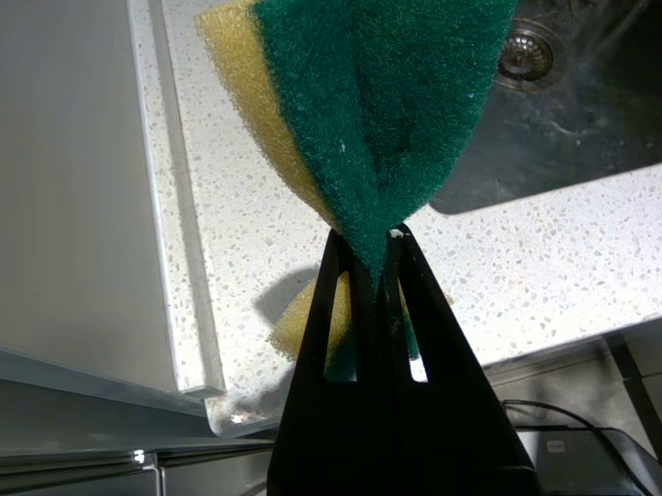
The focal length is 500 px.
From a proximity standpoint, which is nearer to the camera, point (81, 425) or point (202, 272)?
point (81, 425)

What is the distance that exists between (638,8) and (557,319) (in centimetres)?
60.1

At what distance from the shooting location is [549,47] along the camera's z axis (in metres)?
0.669

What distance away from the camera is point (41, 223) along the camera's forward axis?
176 mm

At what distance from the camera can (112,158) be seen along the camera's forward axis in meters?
0.255

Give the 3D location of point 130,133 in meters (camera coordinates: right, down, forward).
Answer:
(-0.118, -0.067, 0.292)

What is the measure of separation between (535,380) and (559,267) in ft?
2.863

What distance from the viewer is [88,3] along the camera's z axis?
283mm

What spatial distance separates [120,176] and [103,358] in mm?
107

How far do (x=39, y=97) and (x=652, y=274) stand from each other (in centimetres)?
34.7

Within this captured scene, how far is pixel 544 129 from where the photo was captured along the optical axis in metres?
0.621

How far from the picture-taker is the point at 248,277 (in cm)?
32.5

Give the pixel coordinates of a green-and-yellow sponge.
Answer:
(367, 95)

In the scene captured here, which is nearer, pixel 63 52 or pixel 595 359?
pixel 63 52

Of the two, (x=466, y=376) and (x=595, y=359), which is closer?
(x=466, y=376)

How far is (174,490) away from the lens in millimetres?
336

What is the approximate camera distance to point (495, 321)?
30.7cm

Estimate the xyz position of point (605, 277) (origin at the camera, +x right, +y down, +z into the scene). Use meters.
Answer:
(0.172, 0.019, 0.313)
